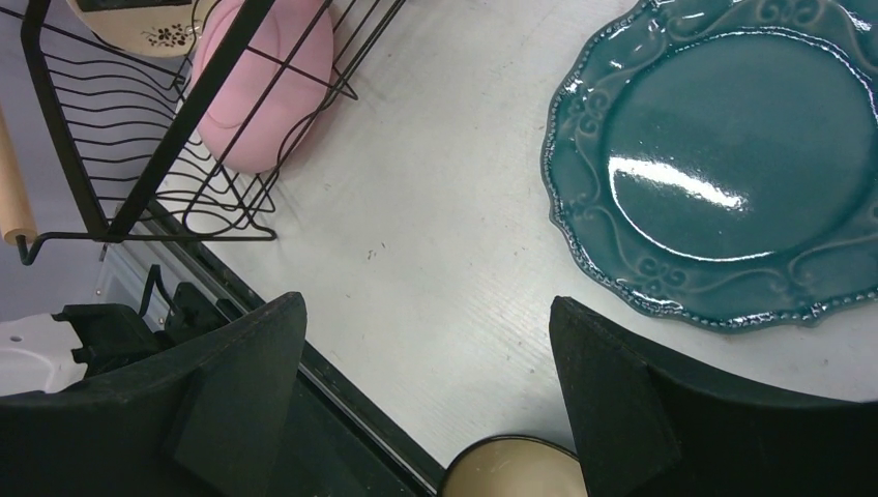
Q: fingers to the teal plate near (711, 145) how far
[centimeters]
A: 21 cm
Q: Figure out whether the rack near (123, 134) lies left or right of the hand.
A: Left
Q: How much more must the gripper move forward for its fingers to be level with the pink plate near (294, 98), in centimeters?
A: 27 cm
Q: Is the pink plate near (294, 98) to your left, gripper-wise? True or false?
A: True
